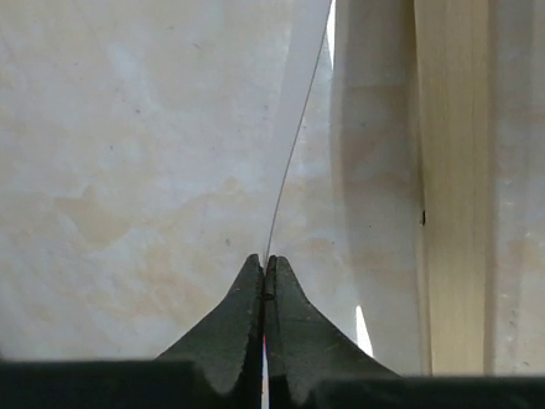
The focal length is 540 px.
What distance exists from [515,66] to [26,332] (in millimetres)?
298

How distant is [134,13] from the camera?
16.8 cm

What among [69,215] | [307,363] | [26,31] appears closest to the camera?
[307,363]

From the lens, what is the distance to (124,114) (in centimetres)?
19.2

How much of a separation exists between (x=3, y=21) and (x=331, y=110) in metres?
0.131

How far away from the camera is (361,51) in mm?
141

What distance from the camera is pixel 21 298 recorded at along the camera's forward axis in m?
0.296

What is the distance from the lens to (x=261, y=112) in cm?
16.5

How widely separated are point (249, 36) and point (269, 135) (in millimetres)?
31

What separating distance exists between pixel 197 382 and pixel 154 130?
163mm

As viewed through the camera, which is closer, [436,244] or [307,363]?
[307,363]

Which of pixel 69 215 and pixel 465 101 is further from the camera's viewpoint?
pixel 69 215

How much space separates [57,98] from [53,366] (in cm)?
18.9

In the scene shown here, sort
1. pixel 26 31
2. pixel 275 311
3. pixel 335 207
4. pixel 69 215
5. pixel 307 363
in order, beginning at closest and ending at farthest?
pixel 307 363
pixel 275 311
pixel 335 207
pixel 26 31
pixel 69 215

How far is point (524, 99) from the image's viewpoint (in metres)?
0.129

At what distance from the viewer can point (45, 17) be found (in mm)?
186

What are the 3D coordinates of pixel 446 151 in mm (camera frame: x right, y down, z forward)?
(42, -13, 130)

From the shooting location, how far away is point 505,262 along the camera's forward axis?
153 millimetres

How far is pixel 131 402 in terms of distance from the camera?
0.032 m

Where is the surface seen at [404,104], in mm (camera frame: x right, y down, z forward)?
(35, -27, 143)

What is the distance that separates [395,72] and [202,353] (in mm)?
93

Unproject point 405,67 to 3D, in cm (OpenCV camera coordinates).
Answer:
(3.4, -3.5, 13.8)

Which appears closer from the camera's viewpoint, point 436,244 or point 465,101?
point 465,101
